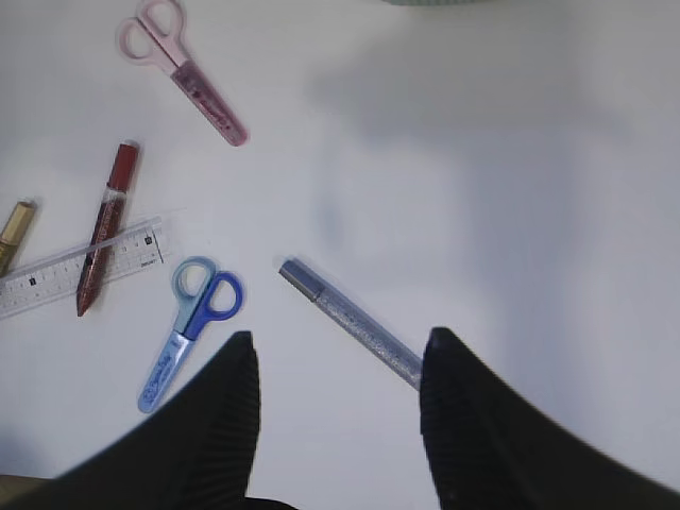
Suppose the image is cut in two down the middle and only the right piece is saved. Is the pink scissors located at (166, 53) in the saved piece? no
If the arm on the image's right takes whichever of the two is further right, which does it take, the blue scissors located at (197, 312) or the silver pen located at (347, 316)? the silver pen
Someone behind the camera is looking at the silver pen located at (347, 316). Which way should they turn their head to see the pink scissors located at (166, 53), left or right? left
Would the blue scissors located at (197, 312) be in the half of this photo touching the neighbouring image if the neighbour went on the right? no
